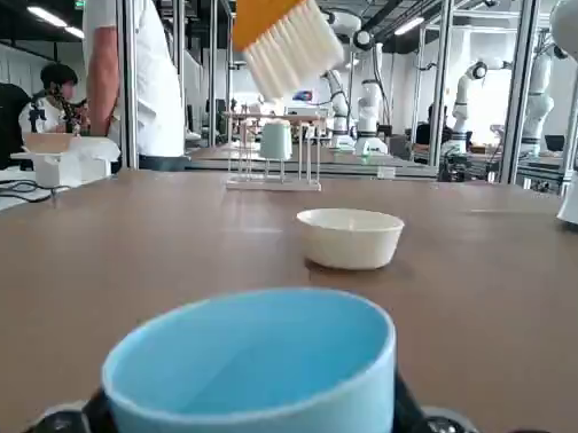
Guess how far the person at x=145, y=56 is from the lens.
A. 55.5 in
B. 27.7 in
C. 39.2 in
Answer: A
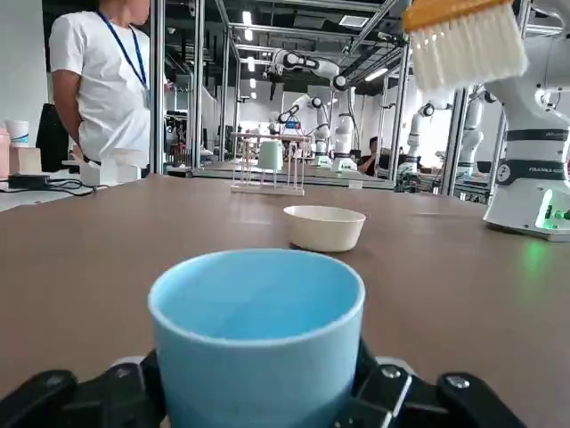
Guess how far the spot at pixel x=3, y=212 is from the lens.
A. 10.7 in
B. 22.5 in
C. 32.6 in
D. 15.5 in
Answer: B
